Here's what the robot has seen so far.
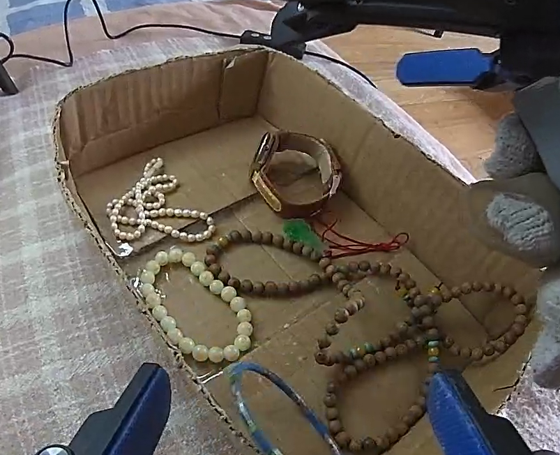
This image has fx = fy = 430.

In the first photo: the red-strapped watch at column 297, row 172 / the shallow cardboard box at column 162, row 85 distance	110 mm
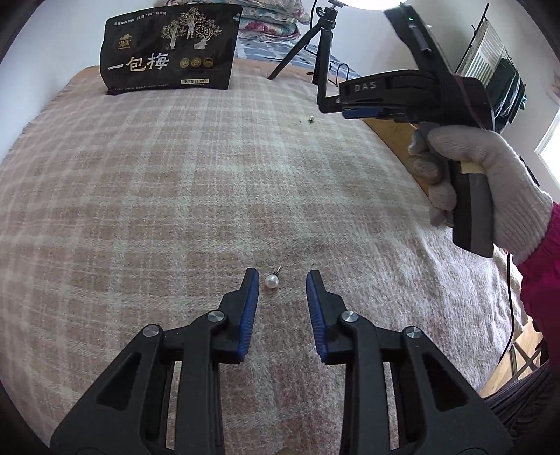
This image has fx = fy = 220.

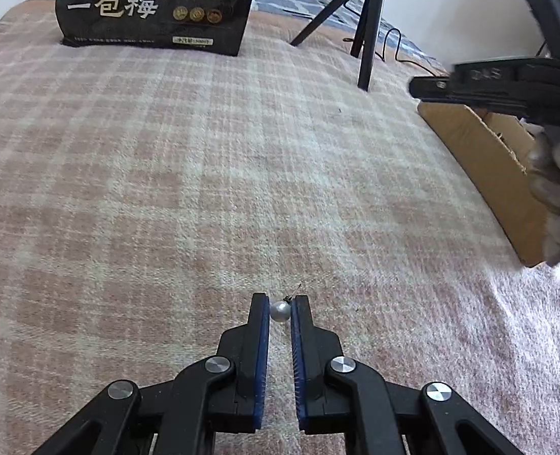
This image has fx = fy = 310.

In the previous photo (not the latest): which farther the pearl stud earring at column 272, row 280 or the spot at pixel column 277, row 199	The spot at pixel column 277, row 199
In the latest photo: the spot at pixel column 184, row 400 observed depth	62 mm
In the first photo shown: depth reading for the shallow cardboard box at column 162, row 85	268 mm
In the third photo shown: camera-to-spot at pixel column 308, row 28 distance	392 mm
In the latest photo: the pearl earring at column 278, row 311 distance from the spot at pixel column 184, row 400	61 mm
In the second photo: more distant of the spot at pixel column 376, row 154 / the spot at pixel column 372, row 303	The spot at pixel column 376, row 154
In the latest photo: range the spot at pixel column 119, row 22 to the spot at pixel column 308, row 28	265 mm
